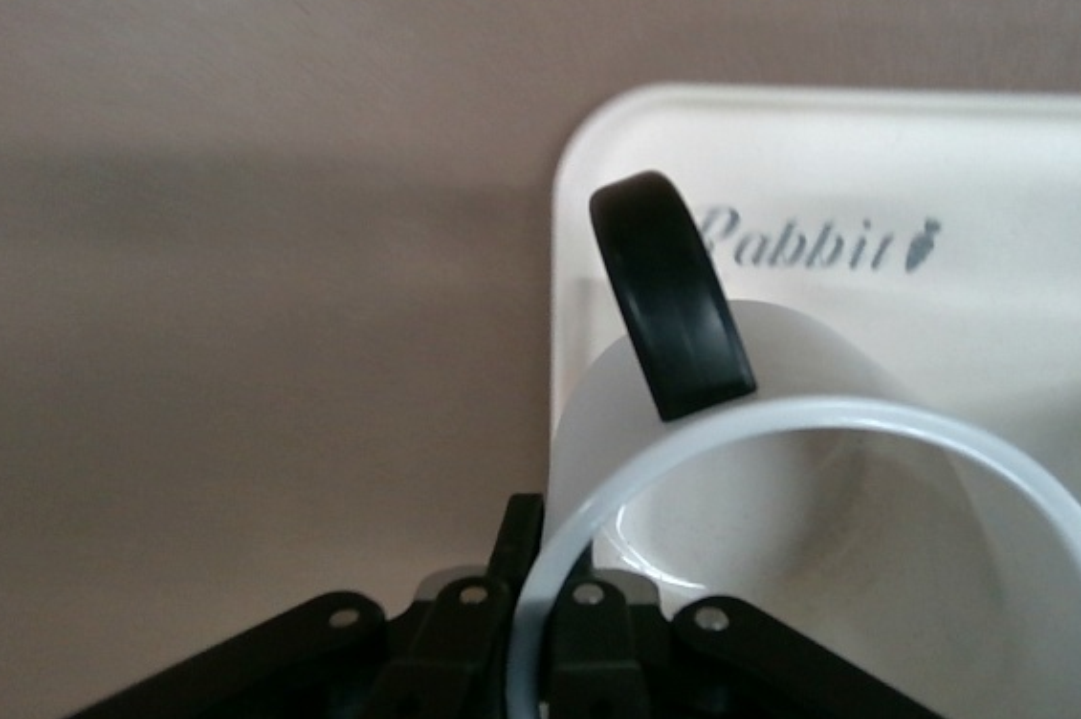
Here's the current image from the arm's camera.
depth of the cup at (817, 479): 18.3 cm
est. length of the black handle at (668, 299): 3.5 cm
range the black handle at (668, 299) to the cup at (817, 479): 10.1 cm
